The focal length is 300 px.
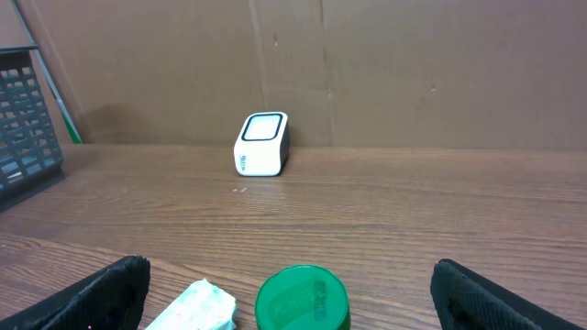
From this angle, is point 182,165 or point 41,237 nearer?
point 41,237

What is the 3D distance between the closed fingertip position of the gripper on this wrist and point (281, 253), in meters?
0.29

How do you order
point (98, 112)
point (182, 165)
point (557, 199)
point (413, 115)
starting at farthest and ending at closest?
1. point (98, 112)
2. point (182, 165)
3. point (413, 115)
4. point (557, 199)

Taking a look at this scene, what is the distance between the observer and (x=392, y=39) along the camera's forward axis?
52.9 centimetres

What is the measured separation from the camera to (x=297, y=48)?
59.2cm

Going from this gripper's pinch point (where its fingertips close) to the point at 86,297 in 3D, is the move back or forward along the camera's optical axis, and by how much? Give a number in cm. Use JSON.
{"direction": "back", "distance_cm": 2.6}

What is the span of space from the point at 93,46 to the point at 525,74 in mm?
961

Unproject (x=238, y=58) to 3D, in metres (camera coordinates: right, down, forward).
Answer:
(-0.115, -0.229, 0.644)

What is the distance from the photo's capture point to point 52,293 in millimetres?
358

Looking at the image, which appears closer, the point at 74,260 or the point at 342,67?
the point at 74,260

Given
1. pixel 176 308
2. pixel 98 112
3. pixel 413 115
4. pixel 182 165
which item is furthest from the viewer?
pixel 98 112

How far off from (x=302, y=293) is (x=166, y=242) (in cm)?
27.9

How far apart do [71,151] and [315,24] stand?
791 mm

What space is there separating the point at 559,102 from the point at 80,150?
112.7cm

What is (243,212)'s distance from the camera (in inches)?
18.37

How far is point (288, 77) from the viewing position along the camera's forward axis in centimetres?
62.5

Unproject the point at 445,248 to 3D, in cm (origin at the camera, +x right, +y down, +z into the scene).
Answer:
(18.0, 9.9, 34.4)

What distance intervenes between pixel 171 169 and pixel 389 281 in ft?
1.68

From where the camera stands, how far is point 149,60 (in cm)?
72.7

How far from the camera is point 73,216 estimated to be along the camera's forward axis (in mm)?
518

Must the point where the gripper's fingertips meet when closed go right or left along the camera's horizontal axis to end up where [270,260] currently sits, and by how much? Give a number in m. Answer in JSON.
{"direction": "left", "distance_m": 0.025}

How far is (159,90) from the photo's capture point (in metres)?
0.76

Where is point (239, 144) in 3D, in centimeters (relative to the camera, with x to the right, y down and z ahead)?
(-9.7, -3.7, 56.4)

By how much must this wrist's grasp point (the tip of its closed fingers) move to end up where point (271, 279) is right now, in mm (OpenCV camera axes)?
(-14, 54, 134)

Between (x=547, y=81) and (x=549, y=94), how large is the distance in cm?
2.4

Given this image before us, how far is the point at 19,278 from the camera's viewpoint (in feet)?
1.28
